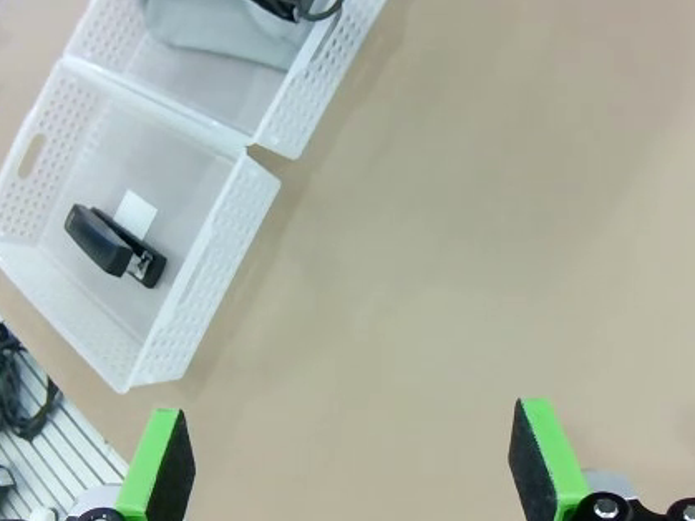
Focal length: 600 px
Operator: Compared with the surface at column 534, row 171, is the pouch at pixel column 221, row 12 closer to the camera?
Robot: No
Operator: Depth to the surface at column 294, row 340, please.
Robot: It's about 46.7 cm away.
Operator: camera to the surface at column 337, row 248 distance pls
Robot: Around 46.5 cm.
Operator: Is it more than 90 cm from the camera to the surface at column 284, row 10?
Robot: No
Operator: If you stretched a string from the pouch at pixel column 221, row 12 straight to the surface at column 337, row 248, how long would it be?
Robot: Somewhere around 24.3 cm.
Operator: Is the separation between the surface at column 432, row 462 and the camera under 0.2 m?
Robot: No
